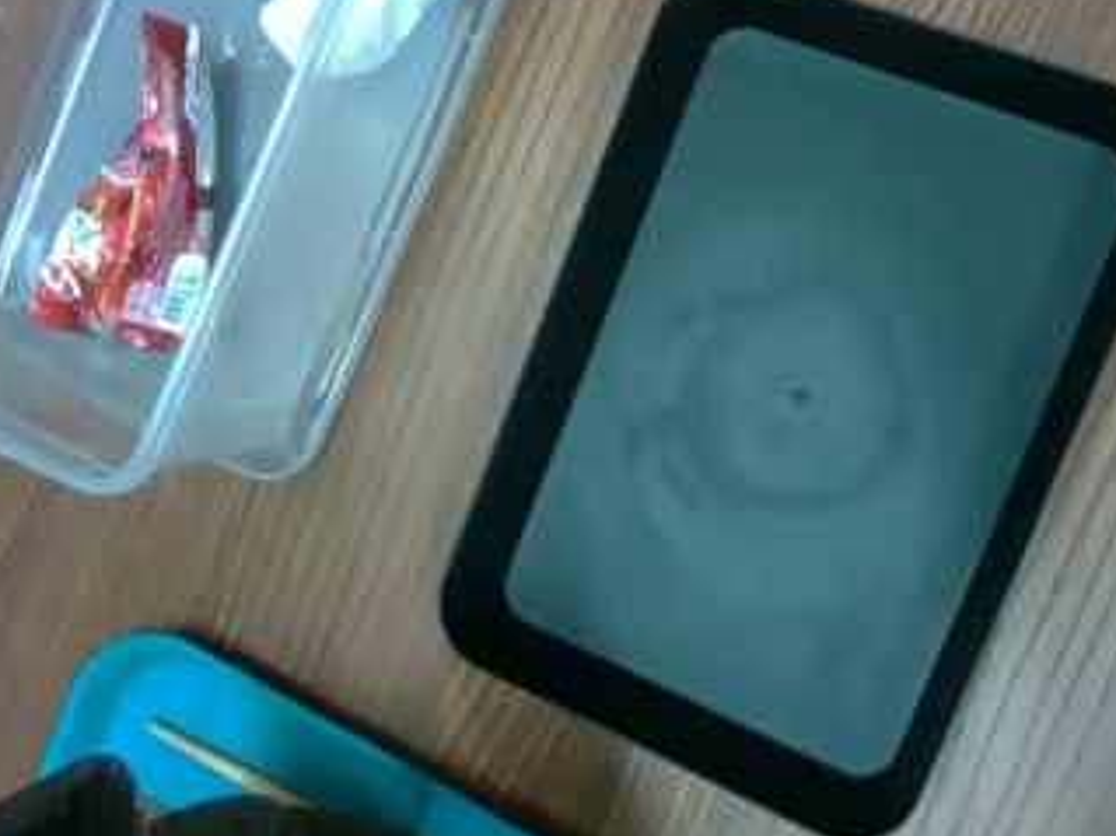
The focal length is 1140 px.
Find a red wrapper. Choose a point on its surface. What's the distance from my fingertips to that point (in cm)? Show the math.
Where the fingertips would meet: at (676, 824), depth ≈ 9.5 cm
Red wrapper: at (124, 267), depth ≈ 45.6 cm
Ahead = object depth - fingertip depth = 45.6 - 9.5 = 36.1 cm
Right of the fingertips ≈ -22.4 cm
Down from the fingertips ≈ -9.2 cm
Straight-line distance = sqrt(ahead^2 + right^2 + down^2) = sqrt(36.1^2 + (-22.4)^2 + (-9.2)^2) = 43.5 cm
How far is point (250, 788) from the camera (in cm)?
48.5
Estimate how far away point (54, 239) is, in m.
0.50
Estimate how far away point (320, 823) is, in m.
0.37
